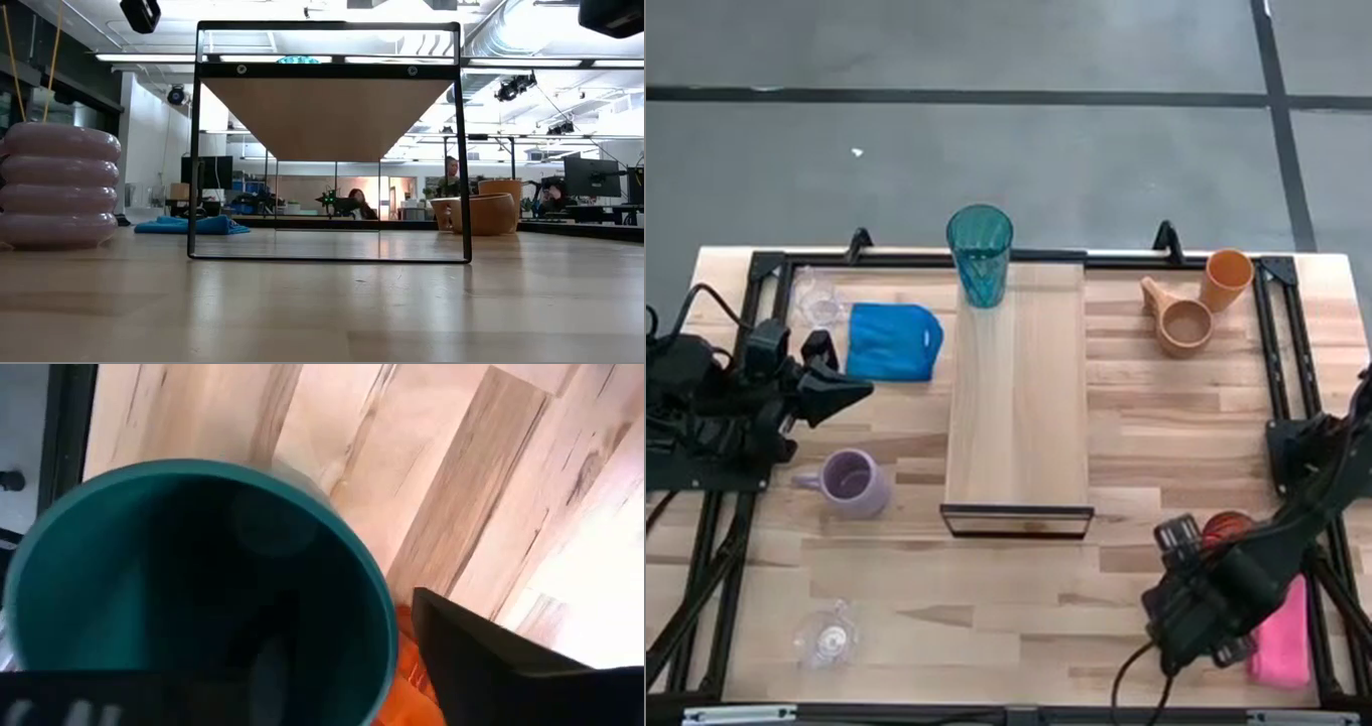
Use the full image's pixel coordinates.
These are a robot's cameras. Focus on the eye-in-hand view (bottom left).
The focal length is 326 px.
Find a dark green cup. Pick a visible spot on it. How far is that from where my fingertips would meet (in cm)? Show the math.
Where the fingertips would meet: pixel (360, 600), depth ≈ 10.9 cm
Dark green cup: pixel (192, 586), depth ≈ 14.7 cm
Ahead = object depth − fingertip depth = 14.7 − 10.9 = 3.8 cm
Right of the fingertips ≈ -7.2 cm
Down from the fingertips ≈ 0.0 cm
Distance = √(ahead² + right² + down²) = √(3.8² + (-7.2)² + 0.0²) = 8.1 cm
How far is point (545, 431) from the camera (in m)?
0.177
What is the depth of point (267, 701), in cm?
6.9
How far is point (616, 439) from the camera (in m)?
0.179
